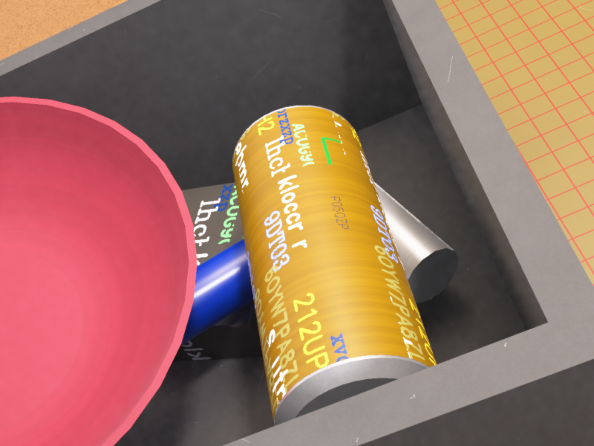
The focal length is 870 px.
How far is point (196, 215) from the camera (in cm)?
42.8
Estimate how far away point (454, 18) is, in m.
0.498
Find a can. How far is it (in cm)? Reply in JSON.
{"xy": [322, 264], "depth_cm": 27.3}
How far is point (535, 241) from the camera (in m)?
0.229
